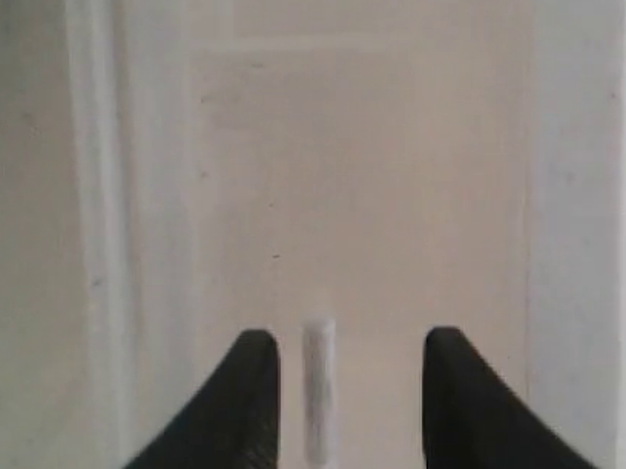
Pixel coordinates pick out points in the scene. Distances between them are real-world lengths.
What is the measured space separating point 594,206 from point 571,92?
2.1 cm

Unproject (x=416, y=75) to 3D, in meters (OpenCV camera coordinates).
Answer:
(0.019, -0.029, 0.134)

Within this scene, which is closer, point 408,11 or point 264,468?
point 264,468

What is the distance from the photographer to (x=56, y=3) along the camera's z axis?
13.2cm

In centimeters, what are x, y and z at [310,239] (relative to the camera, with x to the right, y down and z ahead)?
(0.0, 0.1, 14.2)

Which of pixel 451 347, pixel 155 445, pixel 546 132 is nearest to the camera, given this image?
pixel 155 445

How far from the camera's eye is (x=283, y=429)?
5.88 inches

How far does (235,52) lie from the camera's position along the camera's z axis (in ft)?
0.447

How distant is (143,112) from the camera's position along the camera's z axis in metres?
0.138

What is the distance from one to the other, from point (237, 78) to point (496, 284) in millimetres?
61

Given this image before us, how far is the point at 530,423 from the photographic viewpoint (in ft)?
0.290

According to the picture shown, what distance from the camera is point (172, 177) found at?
14.1 centimetres

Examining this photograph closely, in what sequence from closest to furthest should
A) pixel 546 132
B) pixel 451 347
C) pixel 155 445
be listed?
pixel 155 445, pixel 451 347, pixel 546 132

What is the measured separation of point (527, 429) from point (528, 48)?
0.069 meters

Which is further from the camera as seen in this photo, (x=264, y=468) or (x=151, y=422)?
(x=151, y=422)

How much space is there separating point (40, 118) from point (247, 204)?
3.9 cm

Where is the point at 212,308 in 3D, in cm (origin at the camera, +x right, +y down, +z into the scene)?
(-1.9, 1.4, 14.5)

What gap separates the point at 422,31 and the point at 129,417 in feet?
0.293

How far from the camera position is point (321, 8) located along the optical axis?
13.3cm

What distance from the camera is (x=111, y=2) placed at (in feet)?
0.437

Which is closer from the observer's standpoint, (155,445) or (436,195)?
(155,445)

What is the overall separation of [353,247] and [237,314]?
0.025m

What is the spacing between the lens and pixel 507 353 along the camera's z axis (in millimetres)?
139
